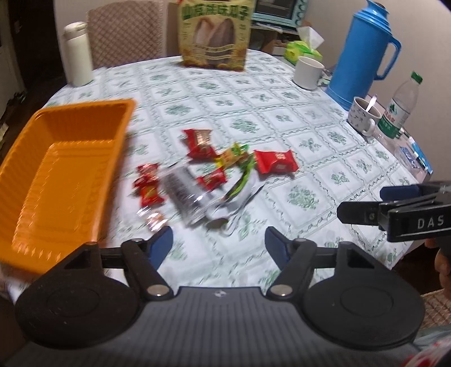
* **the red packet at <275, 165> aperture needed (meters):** 0.03
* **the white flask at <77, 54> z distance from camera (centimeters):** 38
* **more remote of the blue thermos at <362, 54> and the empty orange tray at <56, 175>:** blue thermos
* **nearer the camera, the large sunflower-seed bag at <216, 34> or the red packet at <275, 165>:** red packet
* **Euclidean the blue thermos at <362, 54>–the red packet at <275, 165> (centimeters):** 45
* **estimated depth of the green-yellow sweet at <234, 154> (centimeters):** 31
